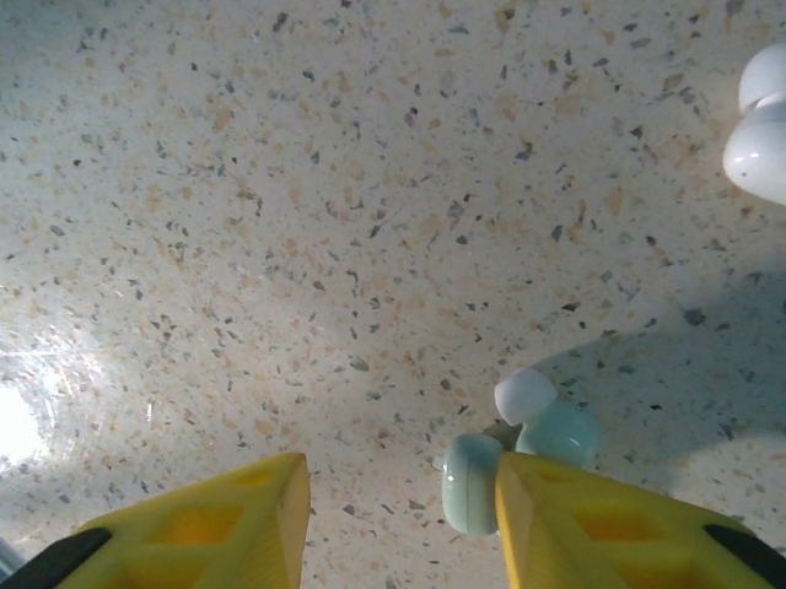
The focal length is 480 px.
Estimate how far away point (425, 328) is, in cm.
10.7
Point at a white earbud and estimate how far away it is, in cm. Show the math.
Position in the image: (754, 156)
Edges: (754, 57), (754, 194)
Size in the image = 194 - 57 = 137 px
True size: about 2.2 cm
Distance = focal length * true size / size in the image = 480 * 2.2 / 137 = 7.7 cm
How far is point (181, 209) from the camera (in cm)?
11.7
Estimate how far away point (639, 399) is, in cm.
9.8
